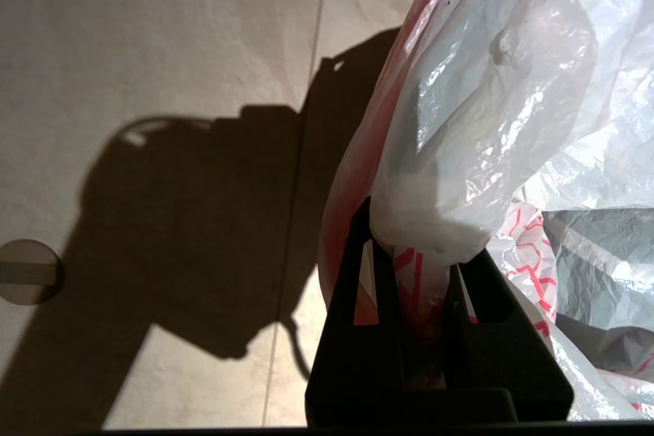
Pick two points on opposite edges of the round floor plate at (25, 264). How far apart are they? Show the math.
True span ~ 6.0 cm
Endpoints: (25, 238), (25, 306)
Span in pixels = 306 - 238 = 68 px
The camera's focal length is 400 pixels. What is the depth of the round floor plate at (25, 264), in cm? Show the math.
Distance = focal length * true span / span in pixels = 400 * 6.0 / 68 = 35.3 cm
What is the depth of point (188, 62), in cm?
34.6
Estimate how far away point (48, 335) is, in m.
0.351
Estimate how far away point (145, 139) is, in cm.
34.7
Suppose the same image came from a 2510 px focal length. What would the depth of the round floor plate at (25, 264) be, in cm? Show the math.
Distance = focal length * true span / span in pixels = 2510 * 6.0 / 68 = 221.5 cm
